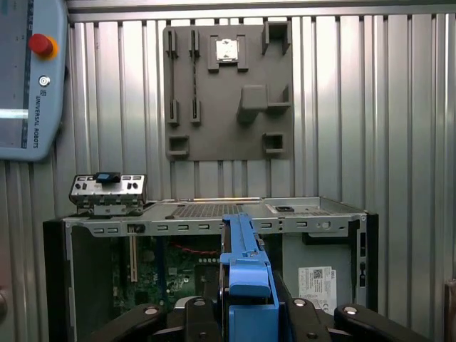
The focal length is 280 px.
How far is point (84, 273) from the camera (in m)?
0.342
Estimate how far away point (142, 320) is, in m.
0.097
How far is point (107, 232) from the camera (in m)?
0.298
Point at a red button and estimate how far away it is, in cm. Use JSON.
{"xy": [40, 44], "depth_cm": 40.8}
